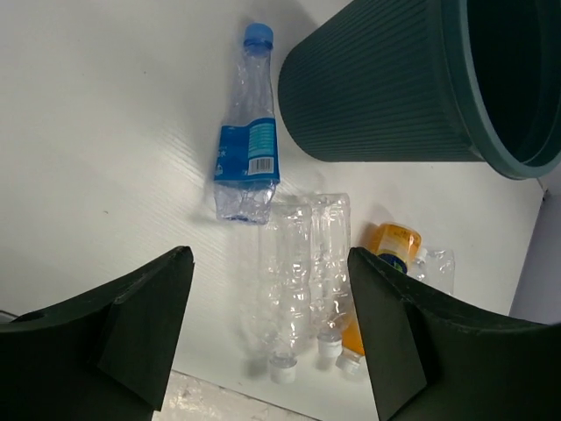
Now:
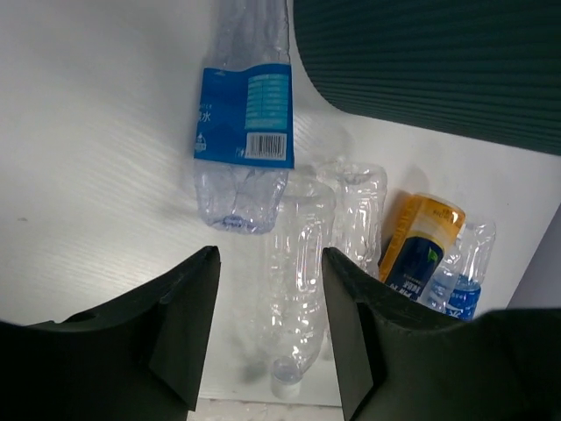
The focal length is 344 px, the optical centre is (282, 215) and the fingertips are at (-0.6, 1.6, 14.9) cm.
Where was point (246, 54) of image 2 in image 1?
[248, 116]
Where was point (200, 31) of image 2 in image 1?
[220, 104]
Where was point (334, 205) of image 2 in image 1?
[310, 212]
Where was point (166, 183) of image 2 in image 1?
[195, 198]
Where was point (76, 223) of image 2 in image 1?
[136, 220]
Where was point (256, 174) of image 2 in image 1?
[255, 185]
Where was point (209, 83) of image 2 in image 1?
[225, 134]
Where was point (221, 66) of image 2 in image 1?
[232, 124]
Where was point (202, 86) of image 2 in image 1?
[221, 136]
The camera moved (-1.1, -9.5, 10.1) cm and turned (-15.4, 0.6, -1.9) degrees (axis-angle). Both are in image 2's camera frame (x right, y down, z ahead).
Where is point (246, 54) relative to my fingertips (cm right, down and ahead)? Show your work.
In image 1: (248, 116)
Lens distortion: small
With the camera's turn undone = (248, 116) rotated by (15.4, -0.6, 1.9) degrees = (245, 3)
Parallax in y = 3 - 54 = -51 px
Pixels from centre = 3 - 215 = -212 px
Depth = (focal length * move down - pixels from centre * move ahead) / parallax = (344 * (-9.5) - (-212) * 10.1) / (-51) = (-3268 - (-2141.2)) / (-51) = -1126.8 / (-51) = 22.1 cm
Right of the camera = (x - centre x) * depth / focal length = (246 - 282) * 22.1 / 344 = -2.3 cm
Down from the camera = (y - centre y) * depth / focal length = (54 - 215) * 22.1 / 344 = -10.3 cm
Offset = (right, down, depth) - fingertips = (-2.3, -10.3, 22.1) - (-0.6, 1.6, 14.9) = (-1.7, -11.9, 7.2) cm
Between the fingers? no
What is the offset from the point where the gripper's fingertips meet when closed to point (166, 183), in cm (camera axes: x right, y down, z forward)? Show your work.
In image 1: (195, 198)
Lens distortion: small
With the camera's turn undone = (195, 198) rotated by (15.4, -0.6, 1.9) degrees = (189, 98)
Parallax in y = 98 - 183 = -85 px
Pixels from centre = 98 - 215 = -117 px
Depth = (focal length * move down - pixels from centre * move ahead) / parallax = (344 * (-9.5) - (-117) * 10.1) / (-85) = (-3268 - (-1181.7)) / (-85) = -2086.3 / (-85) = 24.5 cm
Right of the camera = (x - centre x) * depth / focal length = (166 - 282) * 24.5 / 344 = -8.3 cm
Down from the camera = (y - centre y) * depth / focal length = (183 - 215) * 24.5 / 344 = -2.3 cm
Offset = (right, down, depth) - fingertips = (-8.3, -2.3, 24.5) - (-0.6, 1.6, 14.9) = (-7.7, -3.9, 9.6) cm
Between the fingers? no
